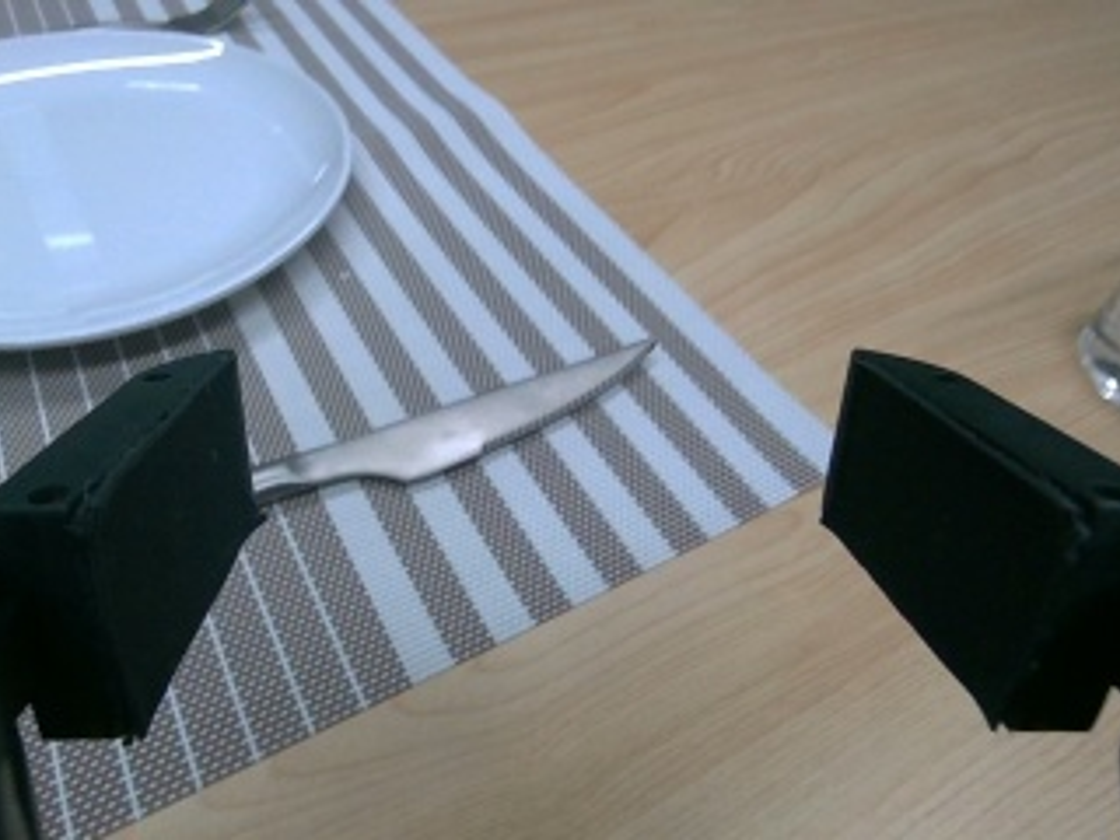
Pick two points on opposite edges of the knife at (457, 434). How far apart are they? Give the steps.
Actual span ≈ 1.8 cm
Edges: (449, 407), (466, 461)
Apparent span = √((466 − 449)² + (461 − 407)²) = 57 px
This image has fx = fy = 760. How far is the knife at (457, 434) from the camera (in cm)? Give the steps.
Distance from the camera = focal length × actual span ÷ apparent span = 760 × 1.8 ÷ 57 = 24.0 cm
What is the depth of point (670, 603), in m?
0.20
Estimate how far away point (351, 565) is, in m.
0.20
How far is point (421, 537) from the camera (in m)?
0.21
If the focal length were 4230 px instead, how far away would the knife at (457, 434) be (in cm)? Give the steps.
Distance from the camera = focal length × actual span ÷ apparent span = 4230 × 1.8 ÷ 57 = 133.6 cm
